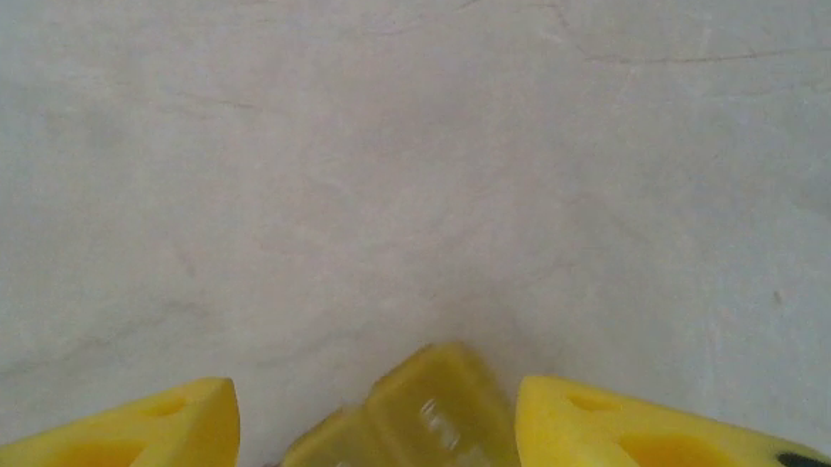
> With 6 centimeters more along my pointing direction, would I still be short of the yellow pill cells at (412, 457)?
No.
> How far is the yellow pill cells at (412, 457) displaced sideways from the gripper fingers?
0.9 centimeters to the right.
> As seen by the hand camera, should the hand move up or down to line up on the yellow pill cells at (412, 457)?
Down.
